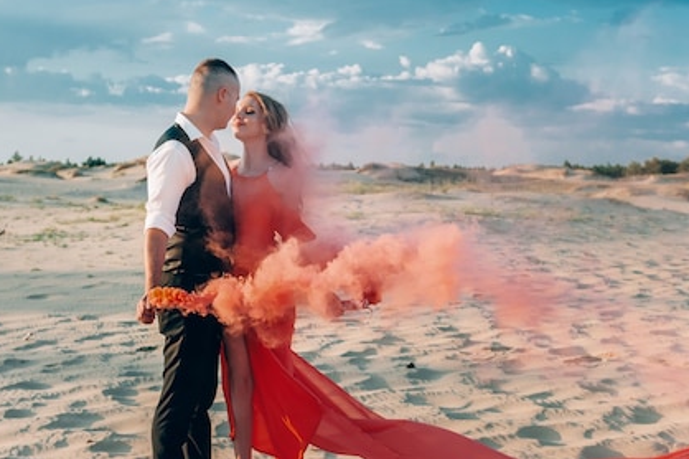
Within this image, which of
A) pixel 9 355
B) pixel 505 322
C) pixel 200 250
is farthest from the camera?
pixel 505 322

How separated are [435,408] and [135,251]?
8.58 m

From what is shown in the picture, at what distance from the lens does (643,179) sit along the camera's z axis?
4019 cm

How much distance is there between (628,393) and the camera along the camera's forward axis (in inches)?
253

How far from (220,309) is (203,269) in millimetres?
206

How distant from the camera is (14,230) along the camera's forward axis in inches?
666

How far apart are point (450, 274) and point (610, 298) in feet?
23.3

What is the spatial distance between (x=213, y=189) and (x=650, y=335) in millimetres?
5698

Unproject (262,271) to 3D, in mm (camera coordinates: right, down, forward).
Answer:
(-356, 183, 4029)

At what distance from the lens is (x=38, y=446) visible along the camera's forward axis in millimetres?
5177

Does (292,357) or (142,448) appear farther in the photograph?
(142,448)

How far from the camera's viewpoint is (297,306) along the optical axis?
4224mm

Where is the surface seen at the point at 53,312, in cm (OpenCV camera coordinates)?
(-285, 82, 903)

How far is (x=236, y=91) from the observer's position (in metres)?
4.14

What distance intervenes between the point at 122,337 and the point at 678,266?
8.97 m

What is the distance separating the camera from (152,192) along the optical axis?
3.88m

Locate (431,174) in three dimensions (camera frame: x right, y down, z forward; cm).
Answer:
(300, -191, 3202)

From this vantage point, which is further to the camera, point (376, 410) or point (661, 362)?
point (661, 362)

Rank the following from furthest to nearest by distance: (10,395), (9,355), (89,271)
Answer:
(89,271) > (9,355) > (10,395)

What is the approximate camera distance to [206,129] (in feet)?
13.3

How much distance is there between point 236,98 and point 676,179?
3794 cm

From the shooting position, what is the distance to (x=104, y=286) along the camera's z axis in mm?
10610

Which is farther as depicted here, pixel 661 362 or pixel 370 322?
pixel 370 322
